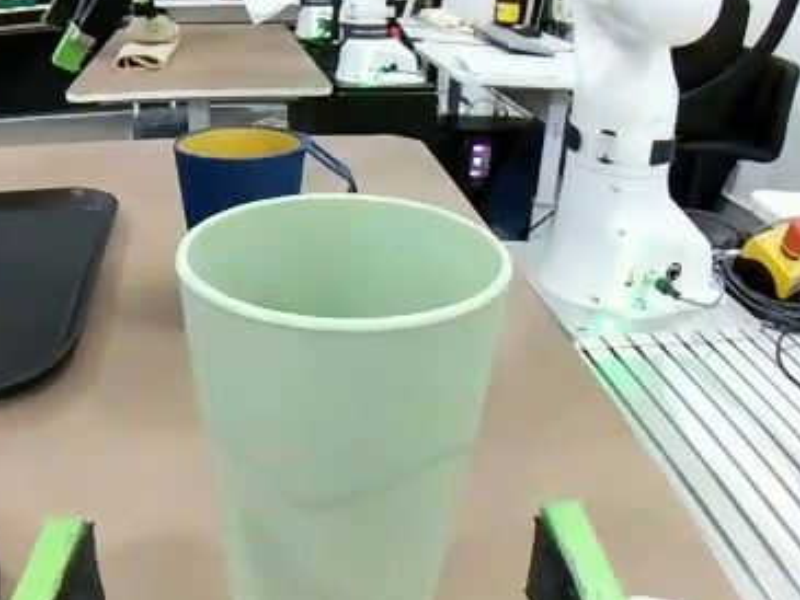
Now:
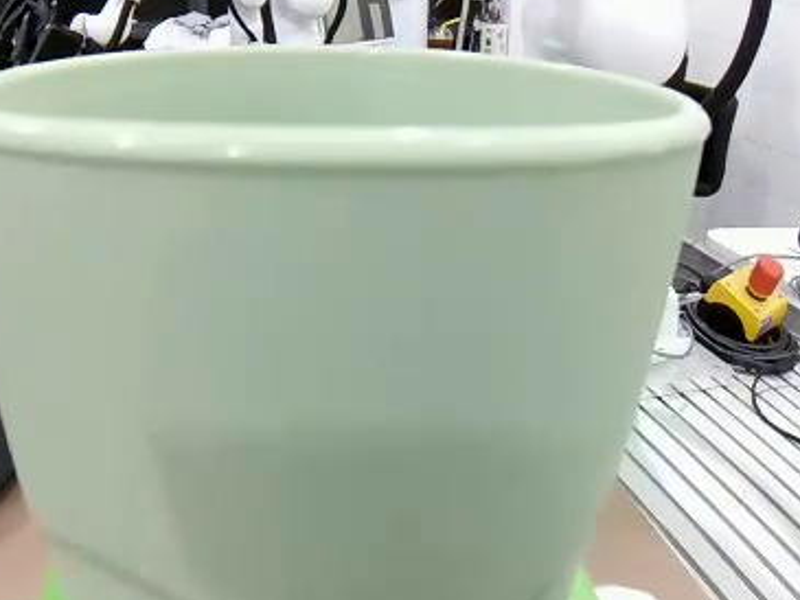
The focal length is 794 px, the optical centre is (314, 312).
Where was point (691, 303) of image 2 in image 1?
[728, 258]
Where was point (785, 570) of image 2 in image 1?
[788, 514]
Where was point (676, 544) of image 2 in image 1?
[685, 480]
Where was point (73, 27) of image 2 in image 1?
out of view
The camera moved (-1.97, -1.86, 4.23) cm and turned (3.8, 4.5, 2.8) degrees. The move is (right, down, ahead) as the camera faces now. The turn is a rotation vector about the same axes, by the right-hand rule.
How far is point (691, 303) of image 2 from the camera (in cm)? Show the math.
Match in image 1: (728, 258)
Lens distortion: too large to triangulate
Estimated depth ~ 90.9 cm
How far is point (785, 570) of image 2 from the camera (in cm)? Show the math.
Match in image 1: (788, 514)
Lens distortion: too large to triangulate
Estimated depth ~ 51.0 cm
